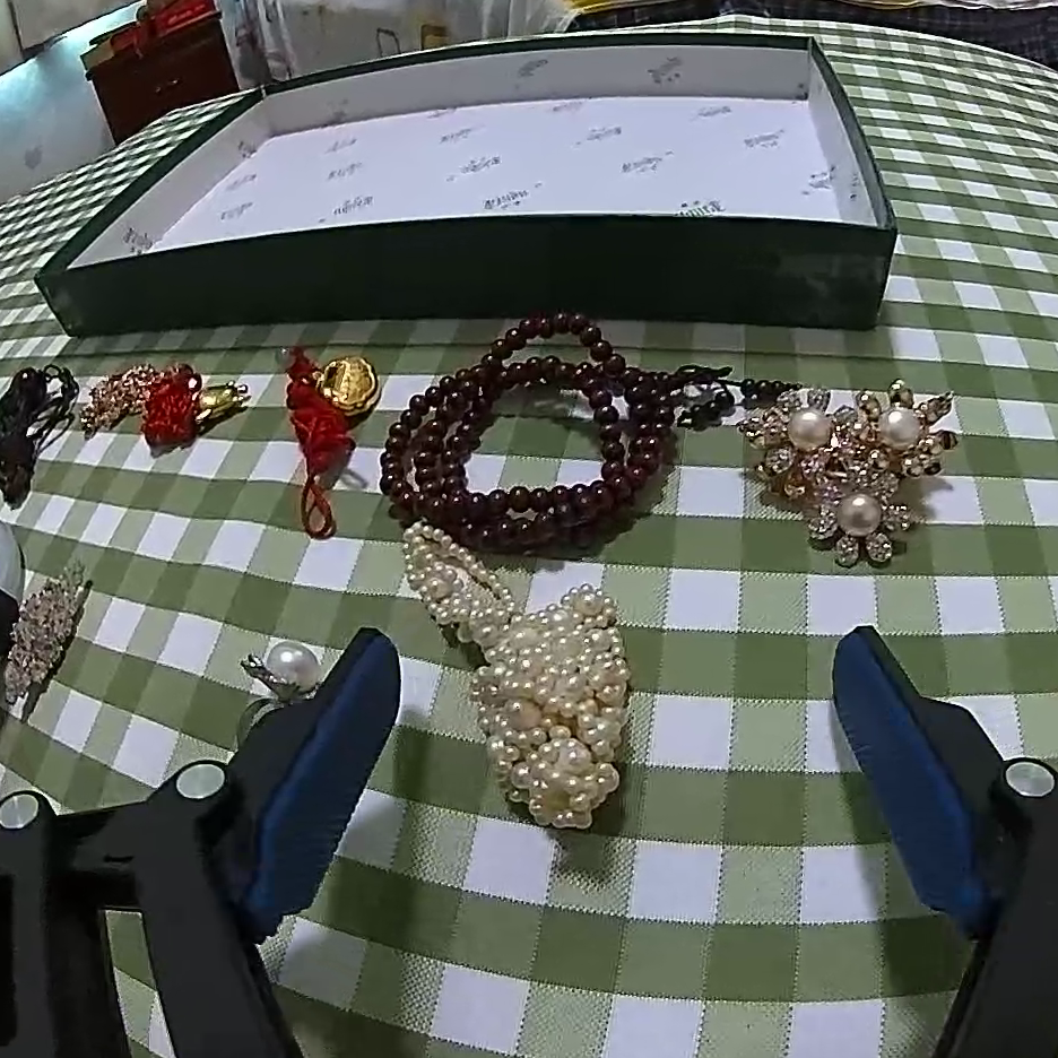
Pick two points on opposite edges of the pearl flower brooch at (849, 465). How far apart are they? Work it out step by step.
Actual size ≈ 3.4 cm
Edge pixels: (845, 405), (857, 562)
Size in the image = √((857 - 845)² + (562 - 405)²) = 157 px
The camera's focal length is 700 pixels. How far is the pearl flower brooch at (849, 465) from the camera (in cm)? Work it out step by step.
Distance = focal length · actual size / size in the image = 700 · 3.4 / 157 = 15.2 cm
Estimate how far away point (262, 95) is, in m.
0.349
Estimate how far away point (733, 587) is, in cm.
14.2
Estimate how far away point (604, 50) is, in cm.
32.2
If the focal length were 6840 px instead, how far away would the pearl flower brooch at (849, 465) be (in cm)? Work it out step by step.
Distance = focal length · actual size / size in the image = 6840 · 3.4 / 157 = 148.1 cm
